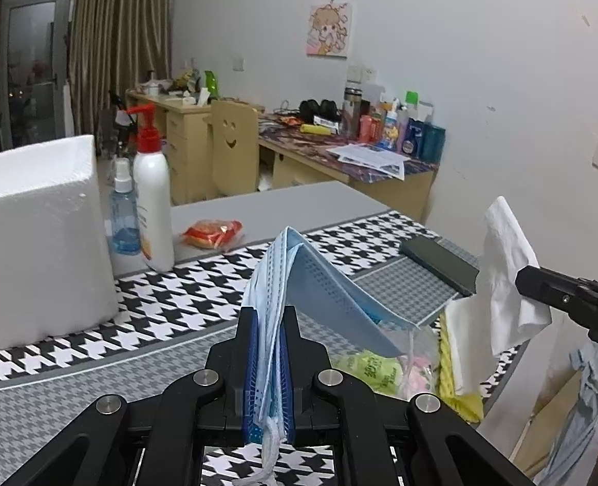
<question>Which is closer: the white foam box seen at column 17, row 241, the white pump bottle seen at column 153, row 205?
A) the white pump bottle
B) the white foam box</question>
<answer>B)</answer>
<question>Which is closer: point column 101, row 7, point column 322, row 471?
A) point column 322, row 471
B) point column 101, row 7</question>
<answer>A)</answer>
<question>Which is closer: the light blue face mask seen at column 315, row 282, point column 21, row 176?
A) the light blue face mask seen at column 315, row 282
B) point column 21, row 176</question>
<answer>A)</answer>
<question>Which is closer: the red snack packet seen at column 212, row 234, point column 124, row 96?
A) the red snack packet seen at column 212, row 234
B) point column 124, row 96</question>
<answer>A)</answer>
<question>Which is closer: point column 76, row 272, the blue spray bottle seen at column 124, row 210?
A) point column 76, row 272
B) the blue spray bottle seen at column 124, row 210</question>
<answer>A)</answer>
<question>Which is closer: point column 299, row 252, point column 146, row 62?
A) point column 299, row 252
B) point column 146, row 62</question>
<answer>A)</answer>
